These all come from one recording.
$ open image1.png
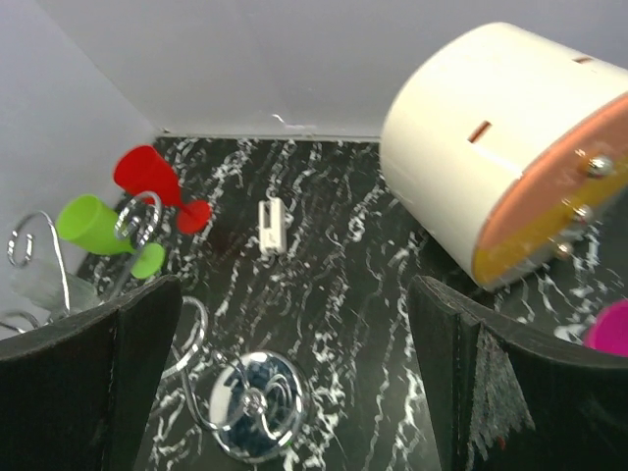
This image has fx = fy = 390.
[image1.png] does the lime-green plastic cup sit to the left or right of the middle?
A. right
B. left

B

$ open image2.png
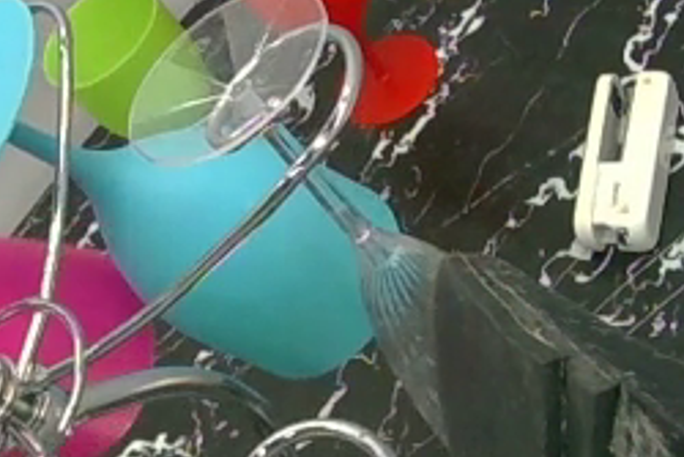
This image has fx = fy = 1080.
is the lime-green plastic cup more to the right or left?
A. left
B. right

A

